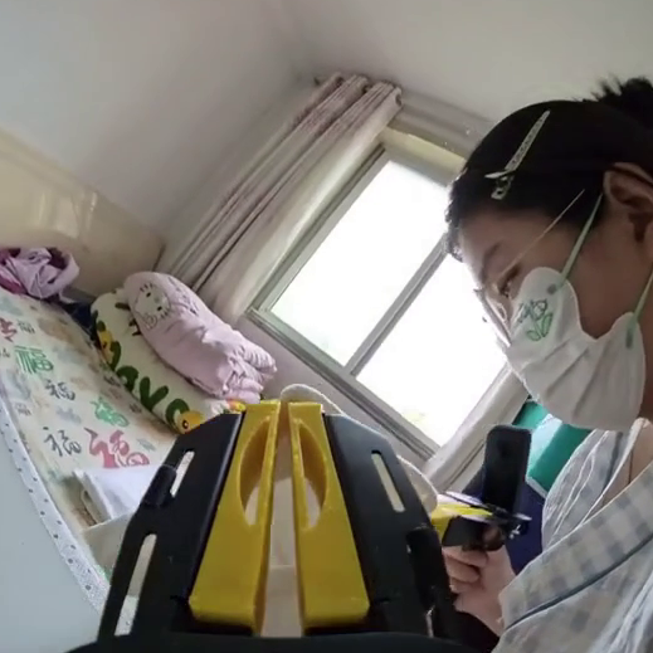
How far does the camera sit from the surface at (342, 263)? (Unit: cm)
242.8 centimetres

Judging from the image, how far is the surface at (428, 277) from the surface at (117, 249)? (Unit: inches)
79.7 inches

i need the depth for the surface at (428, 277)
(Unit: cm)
224.0 centimetres

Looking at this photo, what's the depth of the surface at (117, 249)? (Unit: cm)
208.2 centimetres

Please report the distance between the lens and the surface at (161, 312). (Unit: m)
1.573 metres

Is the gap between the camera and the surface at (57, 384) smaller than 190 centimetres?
Yes

